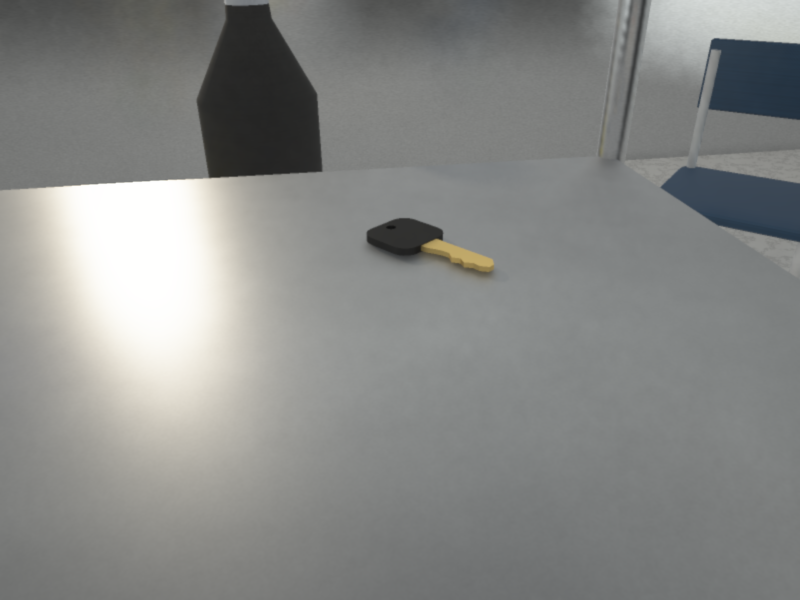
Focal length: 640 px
The camera is separated from pixel (67, 539) by 12.7 cm.
Pixel (149, 339) sits 19.0 cm from the camera.
Pixel (67, 539) and pixel (149, 339) are 7.3 cm apart.
Between the key at pixel (424, 240) and pixel (283, 209), the distance is 7.3 cm.
The distance between the camera and the key at pixel (424, 240) comes out to 24.4 cm.
The image puts pixel (283, 209) at a depth of 28.2 cm.
